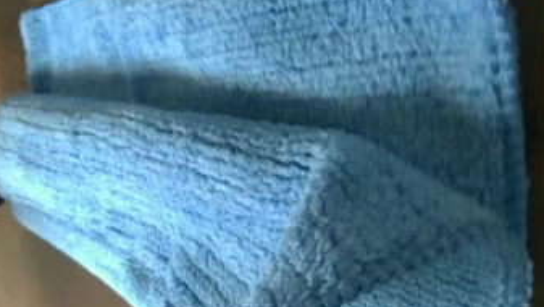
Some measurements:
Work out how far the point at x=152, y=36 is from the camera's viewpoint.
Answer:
It's roughly 19.4 cm from the lens.
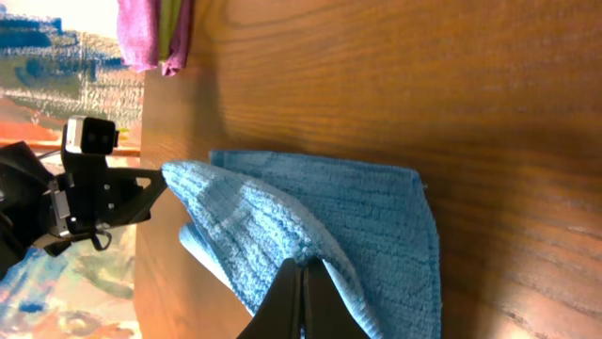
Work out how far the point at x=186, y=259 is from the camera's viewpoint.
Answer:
It's roughly 45.8 cm from the lens.
